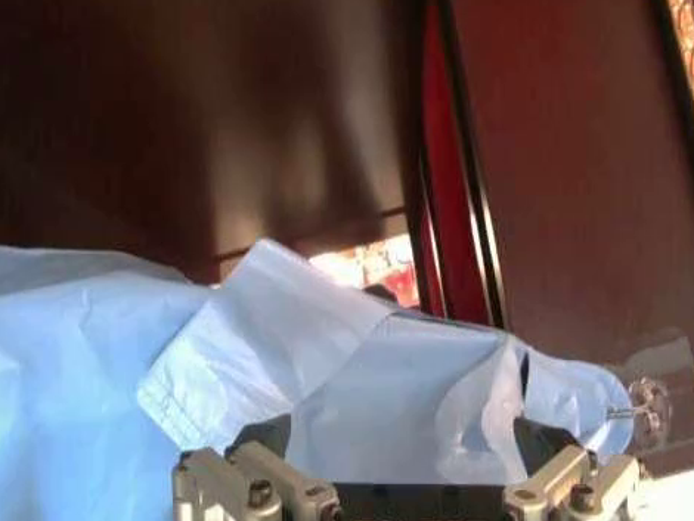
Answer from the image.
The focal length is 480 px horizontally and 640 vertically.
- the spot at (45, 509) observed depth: 0.274 meters.
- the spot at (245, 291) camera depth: 0.253 meters.
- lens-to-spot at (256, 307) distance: 0.253 meters.
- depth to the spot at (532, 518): 0.123 meters.
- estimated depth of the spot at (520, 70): 0.295 meters.
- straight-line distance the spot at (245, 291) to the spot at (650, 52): 0.267 meters.
